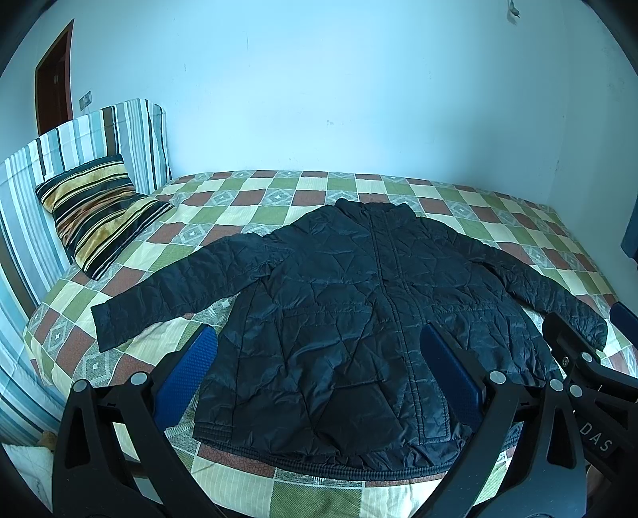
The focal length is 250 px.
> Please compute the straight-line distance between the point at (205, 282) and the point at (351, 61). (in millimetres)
878 millimetres
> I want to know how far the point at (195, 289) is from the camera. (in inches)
16.9 inches
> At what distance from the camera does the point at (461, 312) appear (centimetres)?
35.6 centimetres
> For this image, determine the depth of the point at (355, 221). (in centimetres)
60.3 centimetres
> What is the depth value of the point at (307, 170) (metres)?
0.964 metres
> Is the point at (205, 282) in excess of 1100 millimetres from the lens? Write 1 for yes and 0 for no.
0
